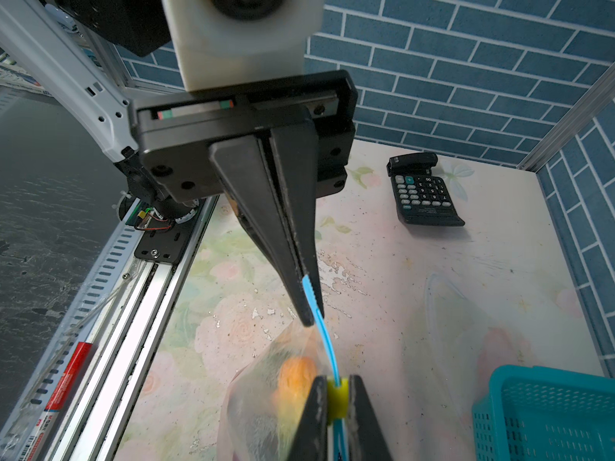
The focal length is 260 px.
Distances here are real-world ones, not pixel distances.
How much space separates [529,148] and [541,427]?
1.911 ft

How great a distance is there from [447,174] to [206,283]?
0.546 m

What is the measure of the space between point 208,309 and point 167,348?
2.81 inches

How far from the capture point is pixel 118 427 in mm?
345

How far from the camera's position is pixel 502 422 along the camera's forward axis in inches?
10.04

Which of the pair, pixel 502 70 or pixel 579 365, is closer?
pixel 579 365

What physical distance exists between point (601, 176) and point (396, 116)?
16.69 inches

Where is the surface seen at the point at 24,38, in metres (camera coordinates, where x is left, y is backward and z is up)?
(0.266, -0.286, 0.170)

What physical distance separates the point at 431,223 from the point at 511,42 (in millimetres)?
340

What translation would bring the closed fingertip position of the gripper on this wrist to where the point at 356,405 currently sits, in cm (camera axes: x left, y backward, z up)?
(-0.6, 1.8, 0.6)

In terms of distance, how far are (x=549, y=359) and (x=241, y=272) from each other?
53.2 cm

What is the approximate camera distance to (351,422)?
0.069m

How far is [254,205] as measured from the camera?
106mm

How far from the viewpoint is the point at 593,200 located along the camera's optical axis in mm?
468

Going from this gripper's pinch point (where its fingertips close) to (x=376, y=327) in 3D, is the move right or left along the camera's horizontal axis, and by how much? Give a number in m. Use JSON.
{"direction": "right", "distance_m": 0.105}

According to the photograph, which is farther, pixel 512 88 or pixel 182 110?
pixel 512 88

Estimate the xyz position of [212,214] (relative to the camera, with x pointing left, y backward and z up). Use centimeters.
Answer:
(17.3, -50.7, 2.6)

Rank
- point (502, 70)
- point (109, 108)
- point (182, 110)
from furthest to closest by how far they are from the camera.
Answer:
point (502, 70) > point (109, 108) > point (182, 110)

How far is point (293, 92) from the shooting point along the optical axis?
0.388ft

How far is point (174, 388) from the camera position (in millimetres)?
367

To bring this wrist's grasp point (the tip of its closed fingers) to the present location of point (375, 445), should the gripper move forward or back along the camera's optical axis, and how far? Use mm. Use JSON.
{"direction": "back", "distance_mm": 31}

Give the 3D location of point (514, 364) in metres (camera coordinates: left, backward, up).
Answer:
(-0.337, -0.380, -0.203)

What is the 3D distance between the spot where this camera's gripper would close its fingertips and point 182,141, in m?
0.102

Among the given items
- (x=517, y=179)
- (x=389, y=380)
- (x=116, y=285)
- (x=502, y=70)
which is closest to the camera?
(x=389, y=380)

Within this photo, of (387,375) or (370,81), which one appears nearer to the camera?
(387,375)

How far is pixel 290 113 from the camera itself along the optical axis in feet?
0.373

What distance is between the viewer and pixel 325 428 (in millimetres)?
70
